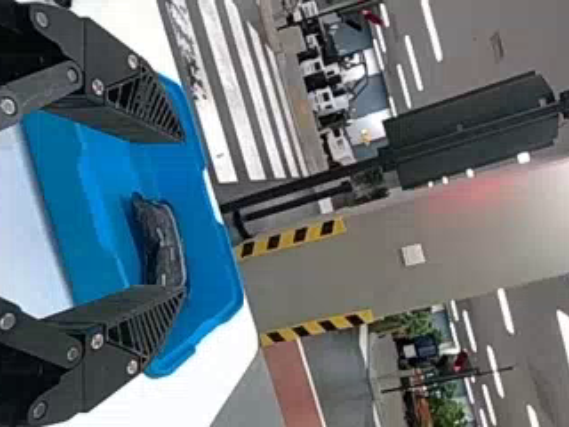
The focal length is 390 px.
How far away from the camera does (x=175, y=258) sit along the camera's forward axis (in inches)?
18.62

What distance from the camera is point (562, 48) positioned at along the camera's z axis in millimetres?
2793

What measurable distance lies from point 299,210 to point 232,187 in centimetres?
232.8

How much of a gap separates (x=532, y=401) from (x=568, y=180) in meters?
5.701

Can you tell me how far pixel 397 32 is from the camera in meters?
8.463

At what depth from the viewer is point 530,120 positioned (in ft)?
5.038

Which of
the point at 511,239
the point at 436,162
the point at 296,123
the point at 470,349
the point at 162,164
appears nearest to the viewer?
the point at 162,164

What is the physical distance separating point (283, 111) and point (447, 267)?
431.6 cm

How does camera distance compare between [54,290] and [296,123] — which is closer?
[54,290]

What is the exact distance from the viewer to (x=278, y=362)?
120.52 inches

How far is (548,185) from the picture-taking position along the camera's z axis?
2.201 m

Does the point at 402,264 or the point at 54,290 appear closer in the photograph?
the point at 54,290

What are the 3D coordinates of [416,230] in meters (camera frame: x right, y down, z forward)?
(0.845, 0.107, 2.404)

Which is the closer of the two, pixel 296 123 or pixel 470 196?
pixel 470 196

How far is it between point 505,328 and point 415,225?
5.714 metres

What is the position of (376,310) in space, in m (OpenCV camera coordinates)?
(0.605, 0.639, 2.508)

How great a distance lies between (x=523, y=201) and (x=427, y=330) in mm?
7540

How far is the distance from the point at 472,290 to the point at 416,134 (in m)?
1.244

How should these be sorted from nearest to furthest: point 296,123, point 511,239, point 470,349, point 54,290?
point 54,290 → point 511,239 → point 296,123 → point 470,349

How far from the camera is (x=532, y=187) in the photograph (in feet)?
7.293

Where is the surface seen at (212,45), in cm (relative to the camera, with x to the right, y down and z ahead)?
(-58.8, -138.7, 321.7)

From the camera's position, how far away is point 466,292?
2375mm

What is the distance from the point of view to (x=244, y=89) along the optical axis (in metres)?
4.083
